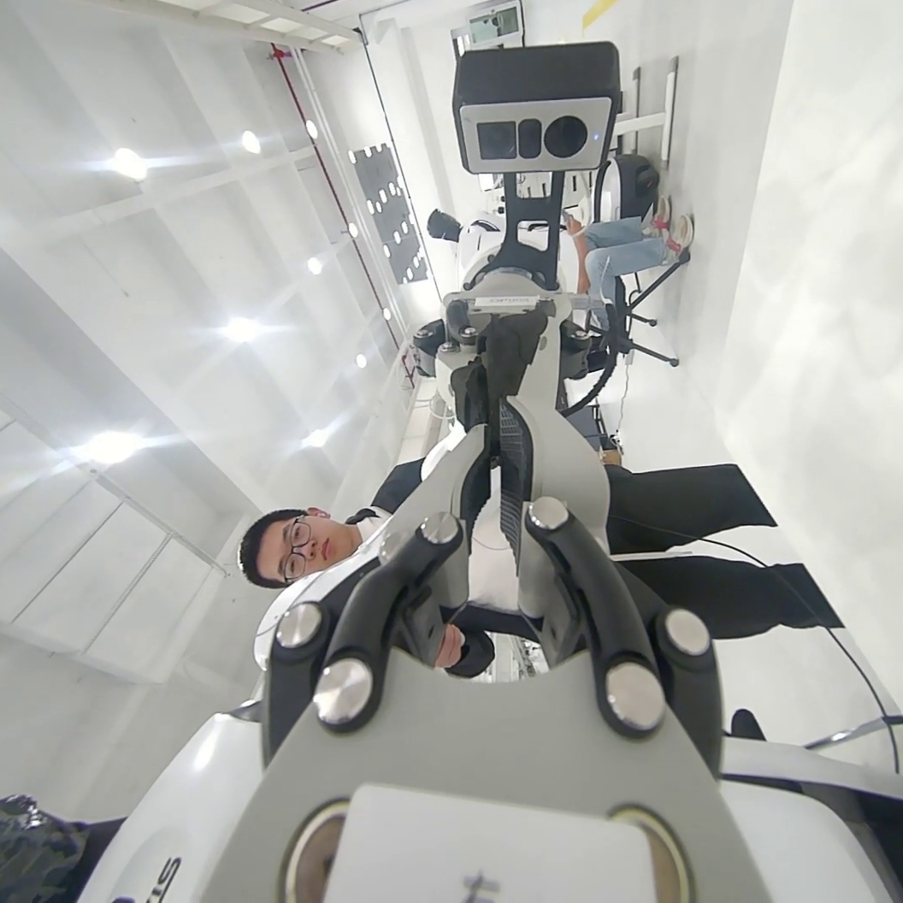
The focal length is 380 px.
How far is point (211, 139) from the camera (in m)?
3.842
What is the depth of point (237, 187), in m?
4.036
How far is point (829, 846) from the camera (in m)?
0.284
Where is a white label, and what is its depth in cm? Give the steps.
Position in the image: (409, 845)
Edge pixels: (340, 843), (647, 843)
Span in the image = 647 - 340 = 307 px
Actual span ≈ 3.6 cm
Distance = focal length · actual span / span in the image = 380 · 3.6 / 307 = 4.5 cm
